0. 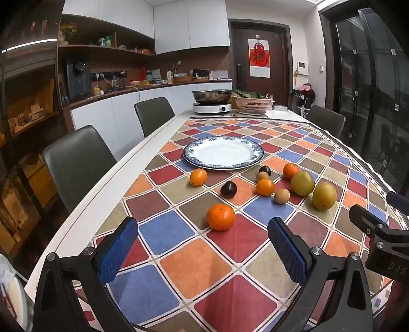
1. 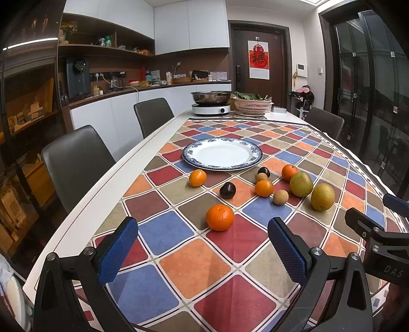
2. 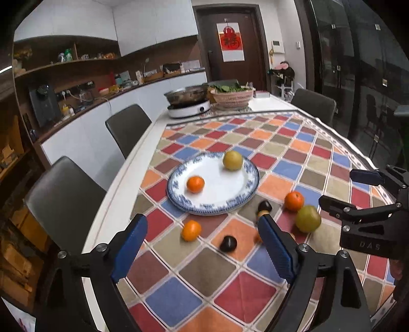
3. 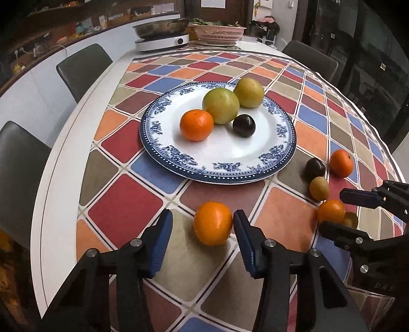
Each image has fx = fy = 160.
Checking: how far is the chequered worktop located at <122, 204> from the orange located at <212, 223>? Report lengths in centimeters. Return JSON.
{"result_cm": 9.8}
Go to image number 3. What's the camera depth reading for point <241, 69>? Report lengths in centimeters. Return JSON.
{"result_cm": 34.6}
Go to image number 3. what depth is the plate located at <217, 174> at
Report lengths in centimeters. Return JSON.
{"result_cm": 15.2}
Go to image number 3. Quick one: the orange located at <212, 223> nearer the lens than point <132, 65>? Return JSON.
{"result": true}
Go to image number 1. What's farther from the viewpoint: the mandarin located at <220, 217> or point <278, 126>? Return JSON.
{"result": "point <278, 126>"}
